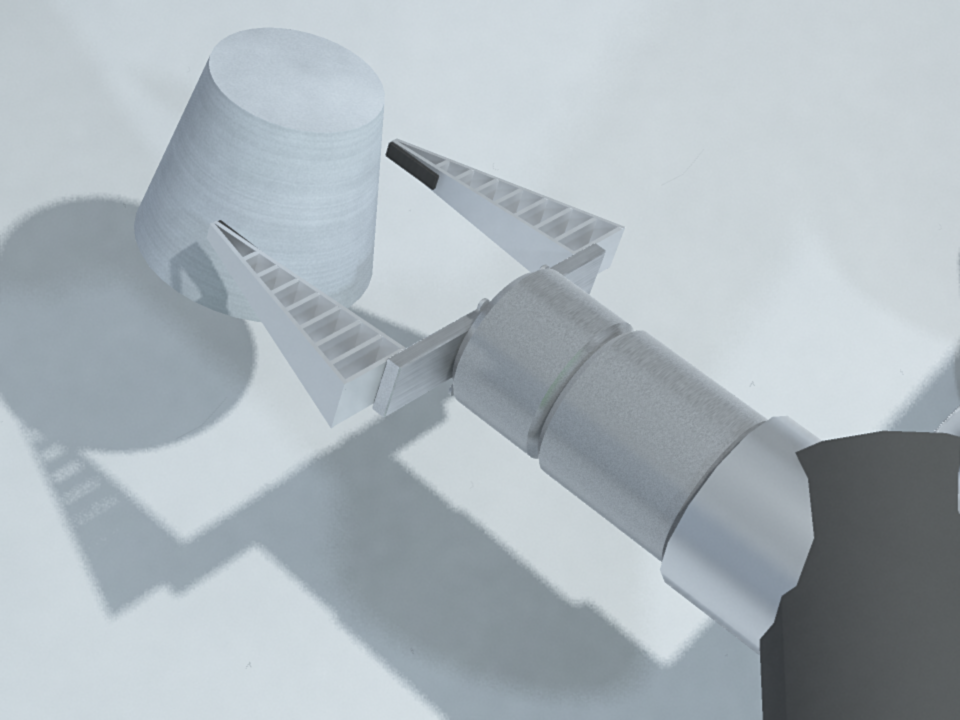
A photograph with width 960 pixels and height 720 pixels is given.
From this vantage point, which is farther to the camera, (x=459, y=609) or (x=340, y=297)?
(x=459, y=609)

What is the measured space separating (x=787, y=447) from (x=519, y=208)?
172 millimetres

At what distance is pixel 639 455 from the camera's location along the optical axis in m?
0.739

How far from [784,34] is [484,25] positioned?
0.141 meters

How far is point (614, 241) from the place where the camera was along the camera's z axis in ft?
2.773

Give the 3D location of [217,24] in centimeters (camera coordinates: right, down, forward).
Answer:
(-12.3, -15.7, 107.1)

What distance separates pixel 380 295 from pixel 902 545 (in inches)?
14.21

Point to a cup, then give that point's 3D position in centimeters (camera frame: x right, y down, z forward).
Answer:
(270, 169), at (-7.3, -6.6, 79.4)

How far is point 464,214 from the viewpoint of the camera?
33.45 inches

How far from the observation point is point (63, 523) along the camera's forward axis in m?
0.947

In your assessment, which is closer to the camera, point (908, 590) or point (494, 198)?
point (908, 590)

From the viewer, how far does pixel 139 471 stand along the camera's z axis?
95.9 cm

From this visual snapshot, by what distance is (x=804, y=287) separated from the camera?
1012 mm

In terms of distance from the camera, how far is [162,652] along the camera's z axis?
3.021 ft

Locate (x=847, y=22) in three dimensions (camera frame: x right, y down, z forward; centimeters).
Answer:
(17.4, -16.0, 108.2)

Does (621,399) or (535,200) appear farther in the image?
(535,200)

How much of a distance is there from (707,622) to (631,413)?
216 mm

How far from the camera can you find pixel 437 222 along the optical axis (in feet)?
3.353
